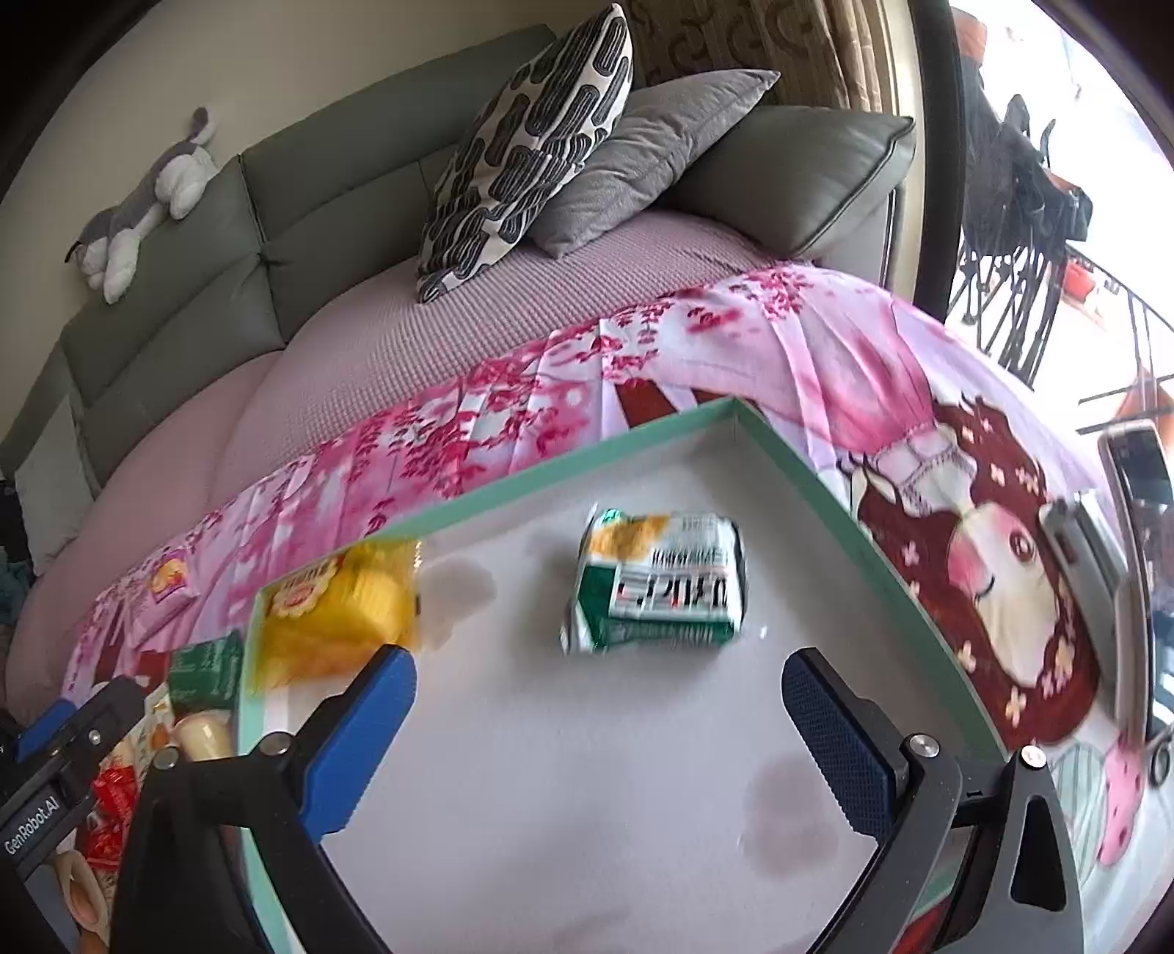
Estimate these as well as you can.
If the small green packet at [658, 577] were picked up and set down at the yellow packet at [328, 617], which way would it have moved across the image: left or right?
left
The tray at [633, 796]: which way does the yellow packet at [328, 617] have to move to get there, right or left?
right
For grasp planning: is the width of the small green packet at [658, 577] less than 10cm?
yes
Which direction on screen, down or up, brings the small green packet at [658, 577] to the tray at [633, 796]?
down
For reaching the yellow packet at [328, 617], does the tray at [633, 796] go up or down in the picture?
up
